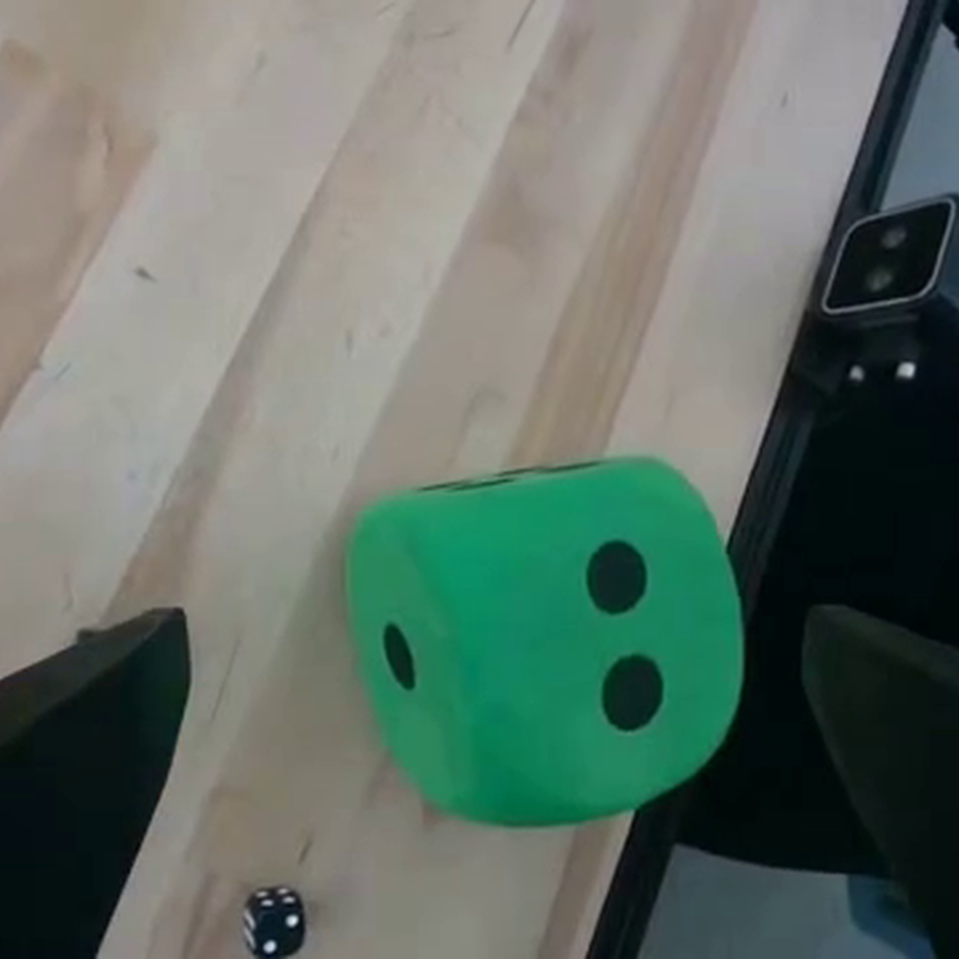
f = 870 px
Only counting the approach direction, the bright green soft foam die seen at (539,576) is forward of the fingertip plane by 7.7 centimeters.
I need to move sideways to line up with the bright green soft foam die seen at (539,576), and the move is 1.5 centimeters right.
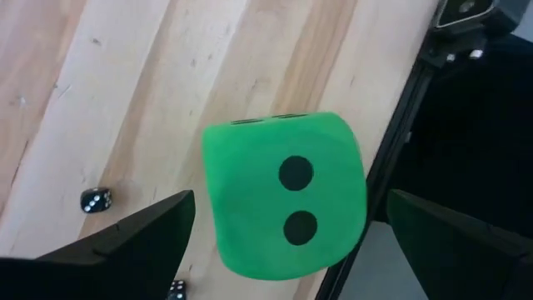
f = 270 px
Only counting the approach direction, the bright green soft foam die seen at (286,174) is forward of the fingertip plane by 1.7 centimeters.
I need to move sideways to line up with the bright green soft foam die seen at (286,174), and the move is 0.2 centimeters left.
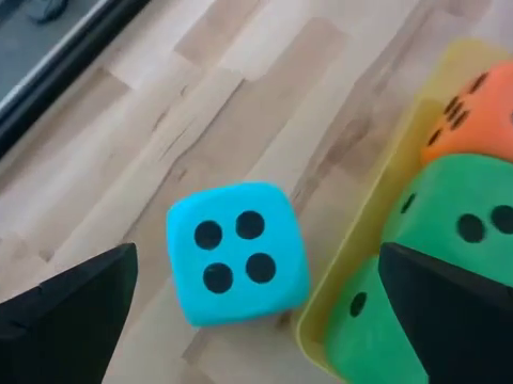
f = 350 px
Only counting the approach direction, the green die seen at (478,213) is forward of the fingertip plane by 8.8 centimeters.
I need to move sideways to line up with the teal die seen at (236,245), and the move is 0.6 centimeters left.
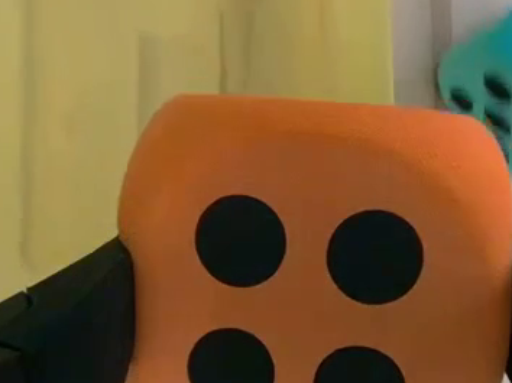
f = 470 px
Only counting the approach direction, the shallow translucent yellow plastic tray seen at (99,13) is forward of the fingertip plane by 17.1 centimeters.
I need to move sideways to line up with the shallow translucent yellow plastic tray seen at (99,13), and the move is 10.3 centimeters left.
